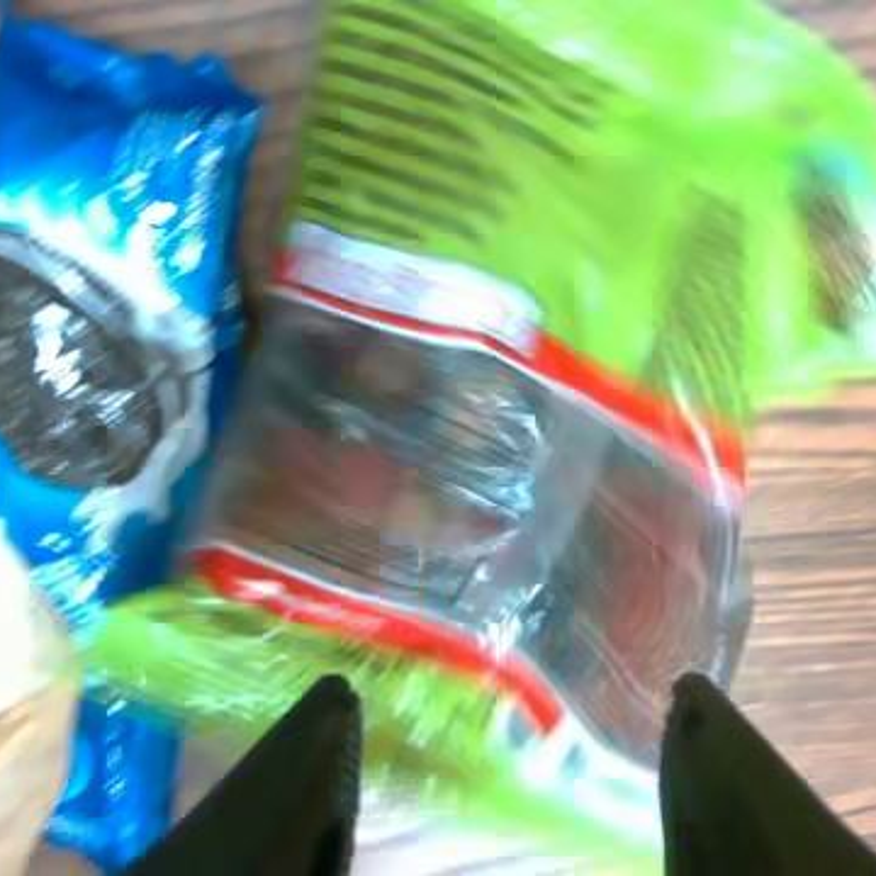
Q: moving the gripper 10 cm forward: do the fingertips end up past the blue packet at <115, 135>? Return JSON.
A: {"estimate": true}
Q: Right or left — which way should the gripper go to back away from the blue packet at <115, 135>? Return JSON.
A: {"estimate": "right"}
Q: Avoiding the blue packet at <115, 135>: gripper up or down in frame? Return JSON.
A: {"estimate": "down"}
